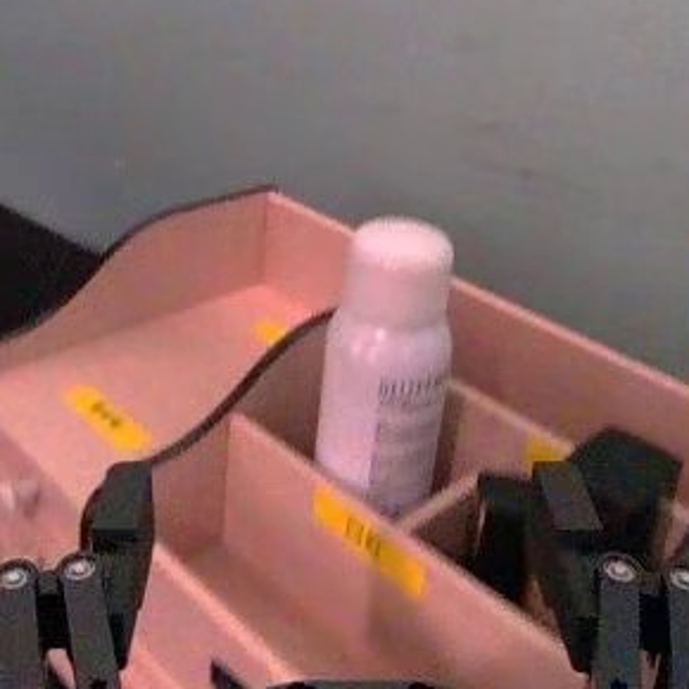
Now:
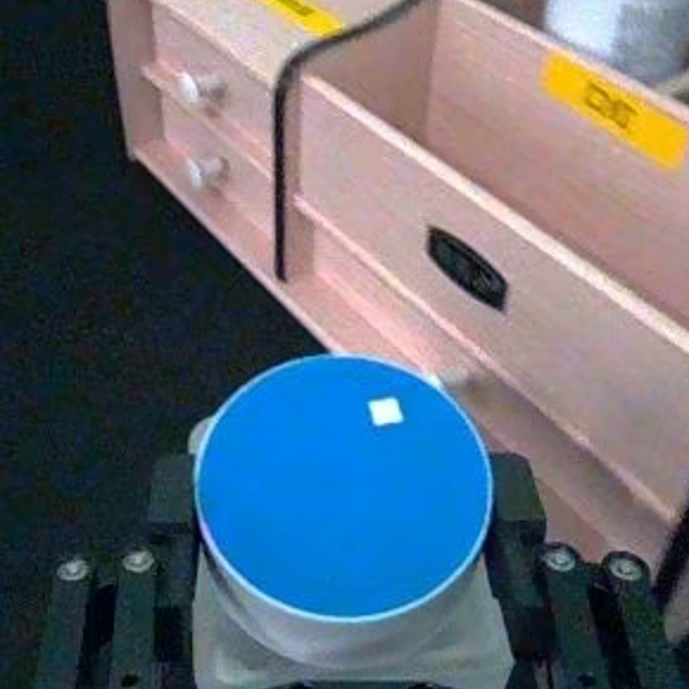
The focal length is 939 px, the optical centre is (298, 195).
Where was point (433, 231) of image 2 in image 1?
[216, 667]
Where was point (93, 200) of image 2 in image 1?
out of view
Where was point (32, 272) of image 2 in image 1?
out of view
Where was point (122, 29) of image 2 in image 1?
out of view
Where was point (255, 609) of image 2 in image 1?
out of view
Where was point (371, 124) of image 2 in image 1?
[163, 561]
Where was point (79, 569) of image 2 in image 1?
on the gripper
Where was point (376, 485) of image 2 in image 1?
out of view
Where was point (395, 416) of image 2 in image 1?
out of view
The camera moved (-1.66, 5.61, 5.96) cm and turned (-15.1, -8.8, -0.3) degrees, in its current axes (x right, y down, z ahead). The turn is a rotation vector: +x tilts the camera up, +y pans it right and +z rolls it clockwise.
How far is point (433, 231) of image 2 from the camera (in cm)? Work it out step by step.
In image 1: (216, 667)
Lens distortion: small
Corrected for the turn = (216, 667) rotated by (15.1, 8.8, 0.3) degrees = (361, 387)
Parallax in y = 387 − 231 = 156 px
Pixels from centre = 387 − 195 = 192 px
Depth = (focal length × move down − pixels from centre × move ahead) / parallax = (939 × 5.61 − 192 × 5.96) / 156 = (5267.79 − 1144.32) / 156 = 4123.47 / 156 = 26.4 cm
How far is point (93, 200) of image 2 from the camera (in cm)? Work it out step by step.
In image 1: out of view, so can't triangulate
Depth ≈ 38.9 cm
